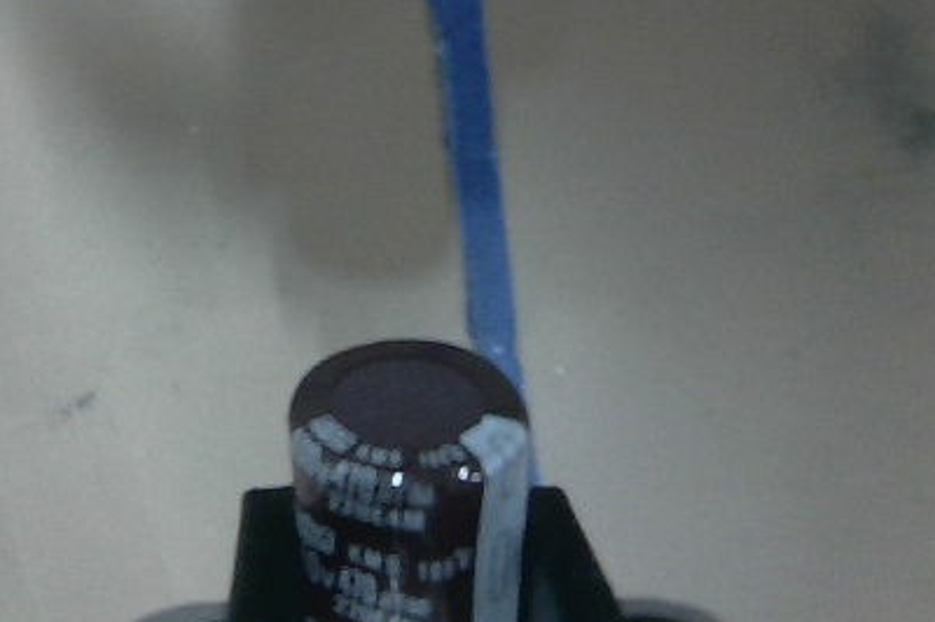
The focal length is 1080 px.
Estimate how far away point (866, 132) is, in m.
0.194
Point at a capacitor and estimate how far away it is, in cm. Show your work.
Location: (407, 426)
Edge pixels: (298, 533), (522, 533)
Span in the image = 522 - 298 = 224 px
Actual span: about 2.8 cm
Distance = focal length * actual span / span in the image = 1080 * 2.8 / 224 = 13.5 cm
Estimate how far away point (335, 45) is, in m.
0.194
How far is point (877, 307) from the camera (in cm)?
20.6
